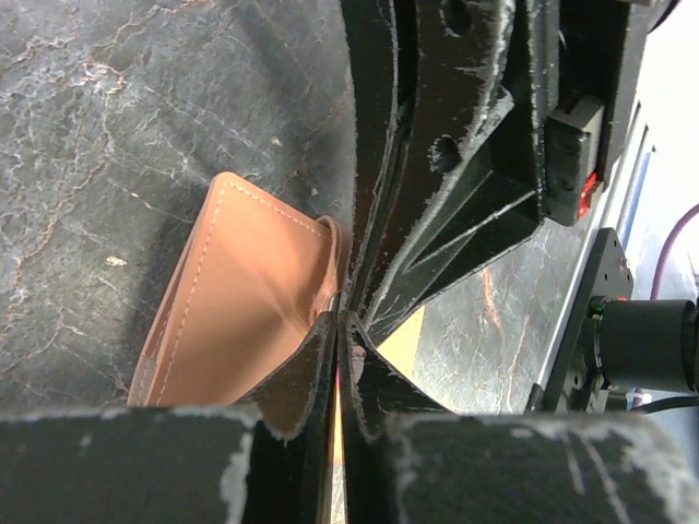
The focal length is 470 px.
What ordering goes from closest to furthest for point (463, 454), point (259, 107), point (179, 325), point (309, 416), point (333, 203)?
point (463, 454)
point (309, 416)
point (179, 325)
point (259, 107)
point (333, 203)

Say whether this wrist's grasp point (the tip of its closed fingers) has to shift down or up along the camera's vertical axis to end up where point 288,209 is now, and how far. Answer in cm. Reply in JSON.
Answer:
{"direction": "up", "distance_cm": 3.6}

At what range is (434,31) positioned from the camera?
0.10m

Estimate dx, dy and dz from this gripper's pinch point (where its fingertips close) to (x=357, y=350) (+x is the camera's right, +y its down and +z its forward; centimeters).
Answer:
(0.6, 0.1, -4.2)

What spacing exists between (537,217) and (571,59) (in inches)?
2.05

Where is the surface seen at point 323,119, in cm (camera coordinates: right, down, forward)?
(-1.0, -5.8, 19.1)

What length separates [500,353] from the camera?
27.3cm

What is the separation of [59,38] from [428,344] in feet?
0.60

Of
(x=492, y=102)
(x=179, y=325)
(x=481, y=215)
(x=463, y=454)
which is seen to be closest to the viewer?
(x=463, y=454)

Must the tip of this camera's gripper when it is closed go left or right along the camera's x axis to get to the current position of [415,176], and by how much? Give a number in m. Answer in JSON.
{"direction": "right", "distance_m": 0.022}

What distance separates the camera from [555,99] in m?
0.12

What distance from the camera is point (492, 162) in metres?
0.15

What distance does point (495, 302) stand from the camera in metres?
0.27

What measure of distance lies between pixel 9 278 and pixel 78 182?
0.03m

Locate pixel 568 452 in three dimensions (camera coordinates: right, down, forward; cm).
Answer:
(1.5, 1.3, 3.2)

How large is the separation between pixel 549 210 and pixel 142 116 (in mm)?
134

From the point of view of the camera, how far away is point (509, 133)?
0.13 m

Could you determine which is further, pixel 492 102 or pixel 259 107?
pixel 259 107

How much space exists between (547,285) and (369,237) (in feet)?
0.72

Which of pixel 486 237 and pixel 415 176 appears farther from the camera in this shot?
pixel 486 237

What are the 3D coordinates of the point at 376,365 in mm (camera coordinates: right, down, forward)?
(6, 22, 99)

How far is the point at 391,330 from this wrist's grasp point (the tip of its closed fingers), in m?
0.03

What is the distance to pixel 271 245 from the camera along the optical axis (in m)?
0.15

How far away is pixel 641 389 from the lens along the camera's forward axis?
32.2cm

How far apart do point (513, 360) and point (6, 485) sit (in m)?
0.28

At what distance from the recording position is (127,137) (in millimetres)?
137

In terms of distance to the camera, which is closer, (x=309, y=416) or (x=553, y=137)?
(x=309, y=416)
